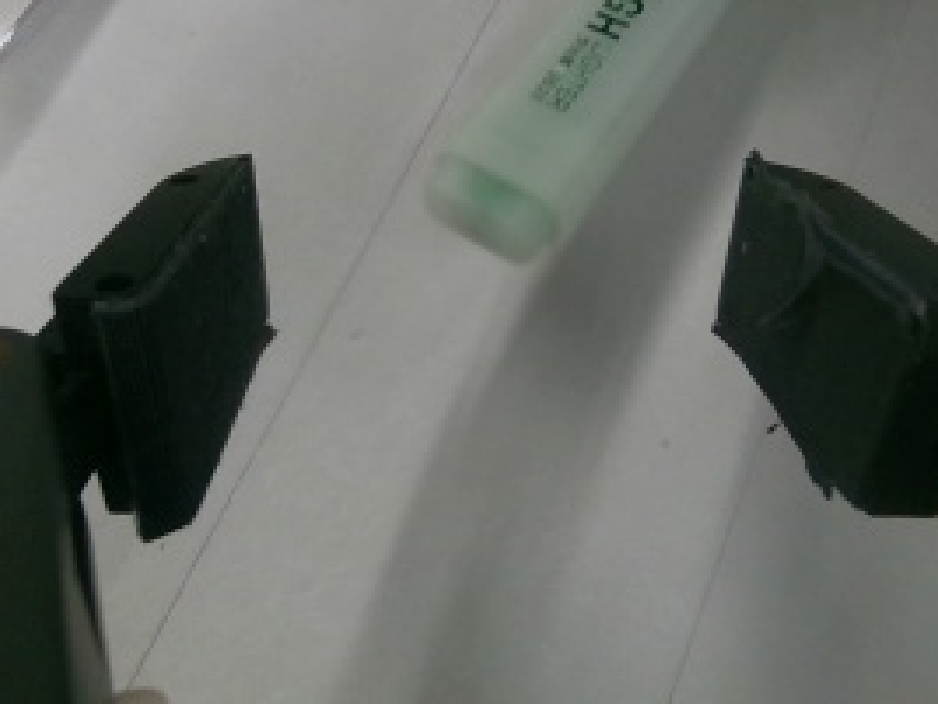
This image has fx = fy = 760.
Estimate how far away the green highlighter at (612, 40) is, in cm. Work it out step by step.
True span ≈ 2.1 cm
Edge pixels: (572, 8), (671, 86)
Span in pixels = √((671 - 572)² + (86 - 8)²) = 126 px
Distance from the camera = focal length × true span / span in pixels = 760 × 2.1 / 126 = 12.7 cm
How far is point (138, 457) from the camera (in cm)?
8.2
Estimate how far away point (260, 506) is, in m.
0.157
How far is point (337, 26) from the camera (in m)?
0.199
